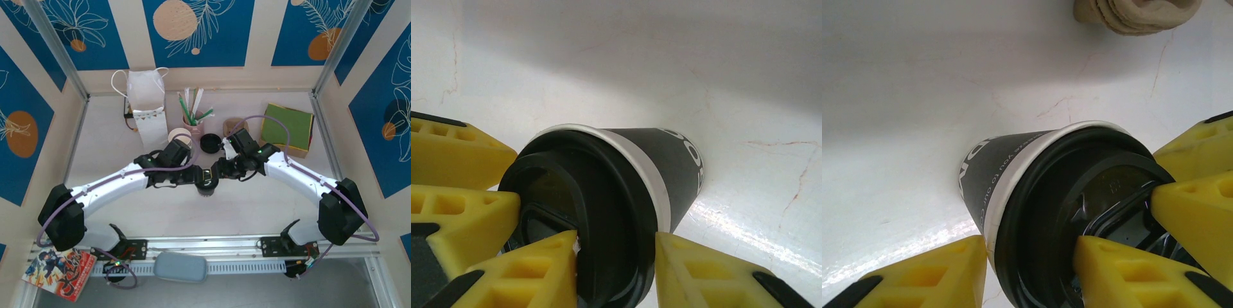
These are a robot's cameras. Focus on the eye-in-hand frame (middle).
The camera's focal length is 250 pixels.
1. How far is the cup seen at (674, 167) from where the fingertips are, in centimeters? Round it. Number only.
5
